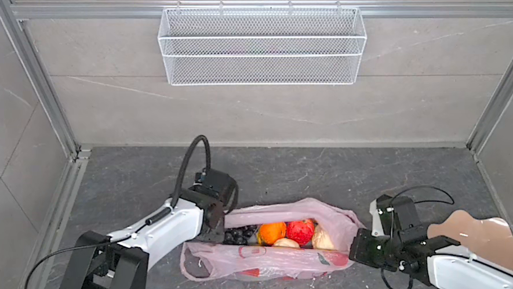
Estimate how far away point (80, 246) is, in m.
0.527
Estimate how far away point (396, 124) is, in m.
1.218
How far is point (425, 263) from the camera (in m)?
0.653
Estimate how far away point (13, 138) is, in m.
0.999
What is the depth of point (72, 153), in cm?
125.5
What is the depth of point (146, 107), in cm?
115.9
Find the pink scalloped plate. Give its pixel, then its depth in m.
(493, 238), 0.994 m
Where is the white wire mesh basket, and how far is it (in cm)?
(188, 57), 100.7 cm
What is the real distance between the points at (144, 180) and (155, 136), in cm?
15.8
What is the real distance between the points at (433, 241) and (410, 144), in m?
0.617
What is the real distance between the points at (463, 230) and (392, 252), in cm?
38.8
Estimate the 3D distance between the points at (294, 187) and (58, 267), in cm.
61.2
